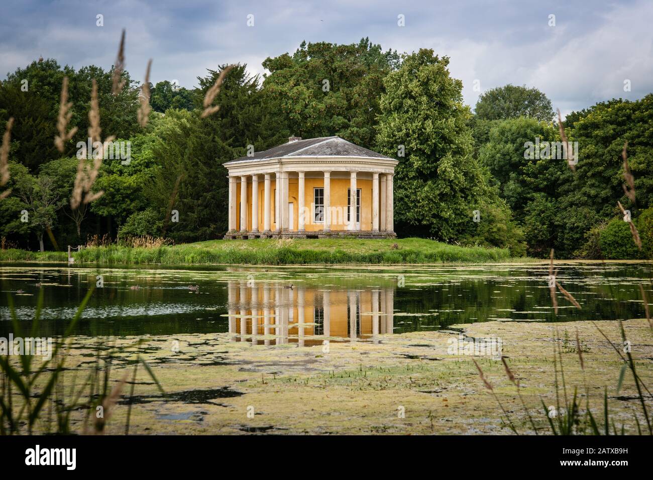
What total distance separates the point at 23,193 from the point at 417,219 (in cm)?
2673

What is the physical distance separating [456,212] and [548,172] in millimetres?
15035

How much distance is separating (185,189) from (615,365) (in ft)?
151

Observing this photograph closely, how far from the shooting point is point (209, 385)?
803 centimetres

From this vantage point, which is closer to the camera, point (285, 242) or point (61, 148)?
point (61, 148)

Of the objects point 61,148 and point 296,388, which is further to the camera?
point 296,388

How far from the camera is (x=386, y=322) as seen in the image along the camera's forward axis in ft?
45.8

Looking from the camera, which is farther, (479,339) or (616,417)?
(479,339)

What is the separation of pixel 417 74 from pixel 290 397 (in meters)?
46.8

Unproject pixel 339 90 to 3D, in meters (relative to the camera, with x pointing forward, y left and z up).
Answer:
(62.69, -1.06, 12.40)

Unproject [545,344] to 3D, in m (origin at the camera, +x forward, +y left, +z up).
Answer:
(11.37, -3.30, -1.57)

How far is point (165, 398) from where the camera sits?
7.29 meters

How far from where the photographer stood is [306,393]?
7.62 meters

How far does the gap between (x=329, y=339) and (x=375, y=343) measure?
815 millimetres

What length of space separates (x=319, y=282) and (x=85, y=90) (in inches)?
1824

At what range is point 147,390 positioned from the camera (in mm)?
7785

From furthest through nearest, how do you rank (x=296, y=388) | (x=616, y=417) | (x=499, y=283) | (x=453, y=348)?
(x=499, y=283) → (x=453, y=348) → (x=296, y=388) → (x=616, y=417)

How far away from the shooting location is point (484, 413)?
269 inches

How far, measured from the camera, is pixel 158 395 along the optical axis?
24.6ft

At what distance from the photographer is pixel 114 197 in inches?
2200

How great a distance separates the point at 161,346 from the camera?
10.7m

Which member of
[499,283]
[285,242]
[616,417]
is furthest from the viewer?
[285,242]

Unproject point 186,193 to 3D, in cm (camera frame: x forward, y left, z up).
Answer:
(5394, 1002, 335)
